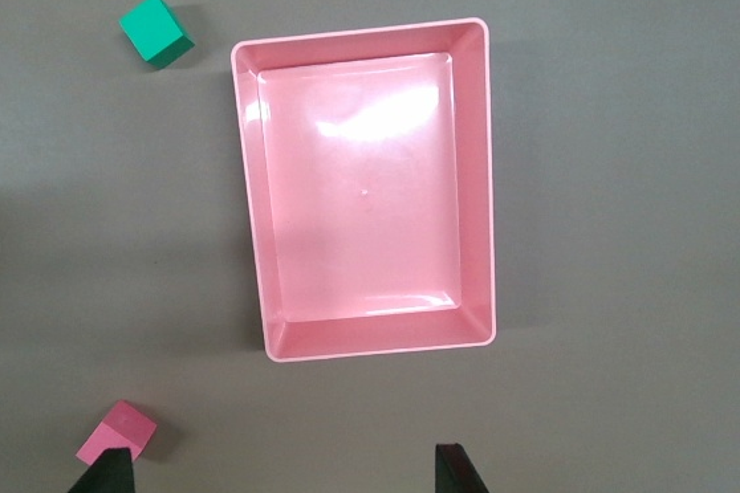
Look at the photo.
If you rescaled a life-size picture of the green foam cube at pixel [151, 25] to the real size of the pink bin at pixel [366, 151], would it get smaller? -> No
If pixels are streamed from the bottom row upward, does the pink cube at pixel [125, 428] arrive after the green foam cube at pixel [151, 25]? -> No
If you rotated this photo by 180 degrees, would the pink cube at pixel [125, 428] be the lower of the two, compared with the green foam cube at pixel [151, 25]? -> No
